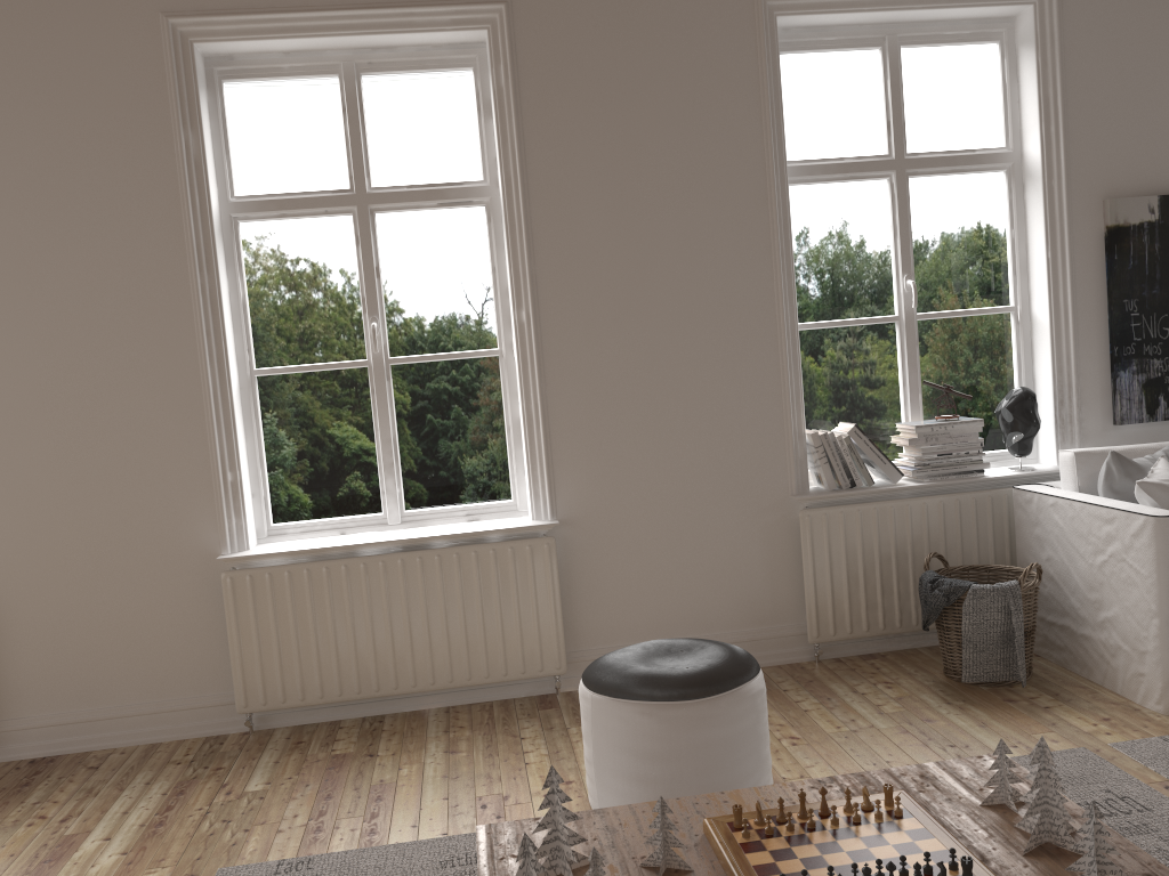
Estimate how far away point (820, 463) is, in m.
4.013
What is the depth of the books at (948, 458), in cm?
410.9
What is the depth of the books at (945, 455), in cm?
411.4
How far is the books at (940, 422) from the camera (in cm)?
409.2
